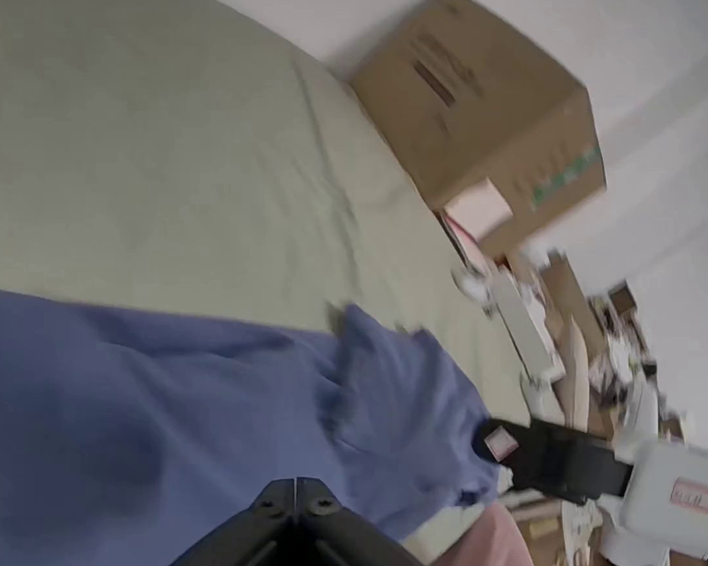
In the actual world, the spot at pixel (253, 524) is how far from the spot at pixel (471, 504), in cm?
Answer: approximately 37.2 centimetres
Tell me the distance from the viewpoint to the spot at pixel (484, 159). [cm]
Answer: approximately 83.1 centimetres
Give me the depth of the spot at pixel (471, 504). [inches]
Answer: approximately 13.8 inches
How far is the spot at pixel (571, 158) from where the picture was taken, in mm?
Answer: approximately 869 millimetres
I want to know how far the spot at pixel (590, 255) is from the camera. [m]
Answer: approximately 2.507 metres
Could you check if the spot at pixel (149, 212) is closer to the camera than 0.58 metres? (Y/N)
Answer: Y
